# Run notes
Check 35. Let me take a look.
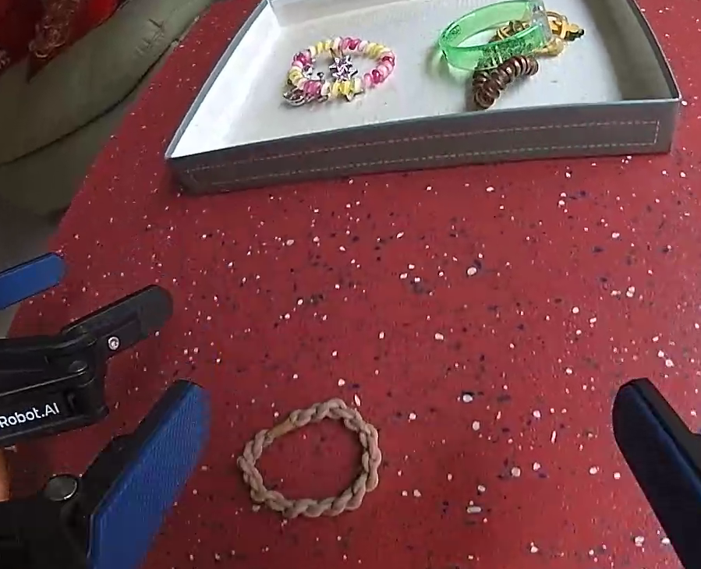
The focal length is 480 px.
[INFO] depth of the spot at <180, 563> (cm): 18.4
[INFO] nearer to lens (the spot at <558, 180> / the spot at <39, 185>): spot at <558, 180>
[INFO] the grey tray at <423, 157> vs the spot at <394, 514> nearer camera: spot at <394, 514>
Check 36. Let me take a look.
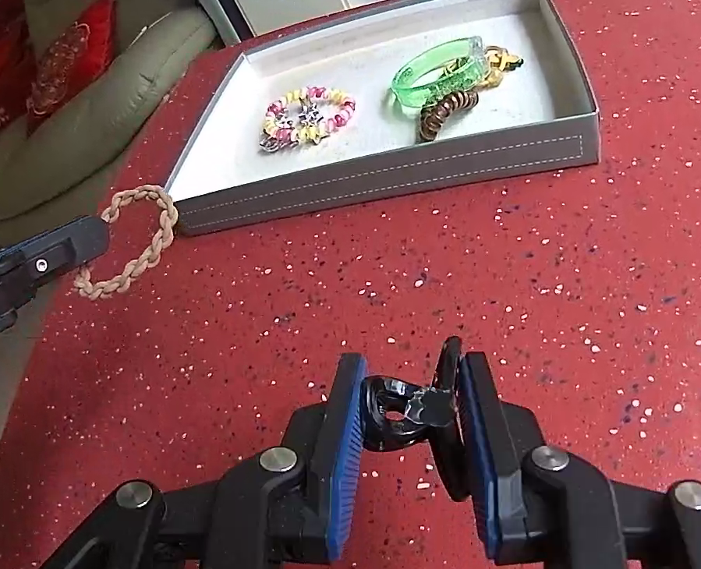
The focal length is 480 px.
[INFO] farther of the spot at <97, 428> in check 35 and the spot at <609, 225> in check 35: spot at <97, 428> in check 35
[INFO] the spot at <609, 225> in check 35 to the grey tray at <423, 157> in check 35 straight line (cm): 10.0
